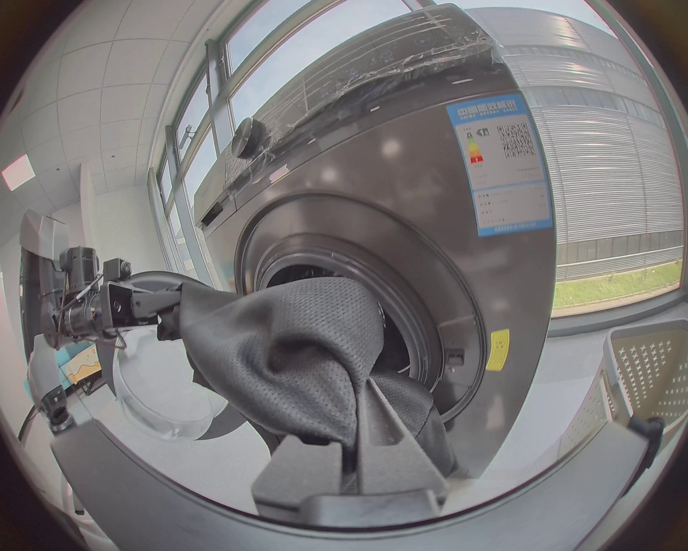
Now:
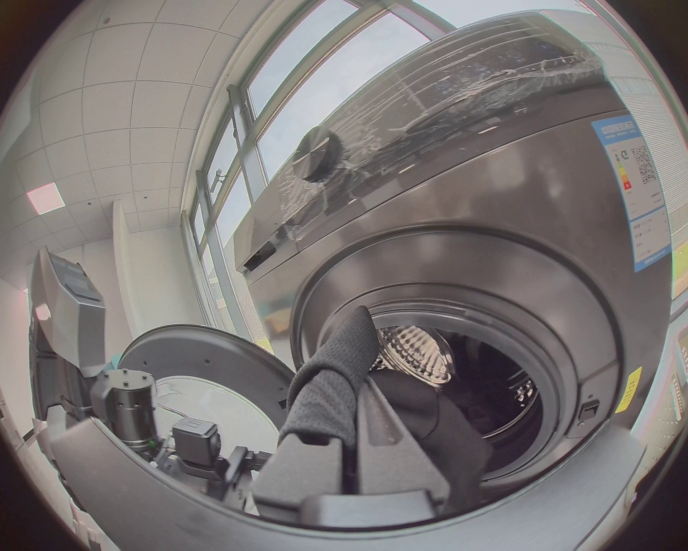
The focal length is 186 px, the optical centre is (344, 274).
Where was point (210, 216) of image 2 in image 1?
[178, 173]
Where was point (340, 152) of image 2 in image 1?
[261, 137]
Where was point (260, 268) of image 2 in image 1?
[213, 224]
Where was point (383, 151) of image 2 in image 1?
[282, 141]
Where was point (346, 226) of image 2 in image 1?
[263, 192]
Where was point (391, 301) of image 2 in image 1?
[292, 246]
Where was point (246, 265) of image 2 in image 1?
[203, 221]
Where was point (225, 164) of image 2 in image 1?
[195, 120]
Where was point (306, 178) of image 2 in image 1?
[239, 156]
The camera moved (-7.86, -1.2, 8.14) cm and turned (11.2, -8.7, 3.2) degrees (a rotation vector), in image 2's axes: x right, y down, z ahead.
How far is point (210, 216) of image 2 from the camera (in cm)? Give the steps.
Same point in image 1: (178, 173)
Lens distortion: too large to triangulate
Depth by eye ≈ 224.7 cm
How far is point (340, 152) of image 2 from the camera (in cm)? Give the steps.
Same point in image 1: (261, 137)
Lens distortion: too large to triangulate
Depth by eye ≈ 15.5 cm
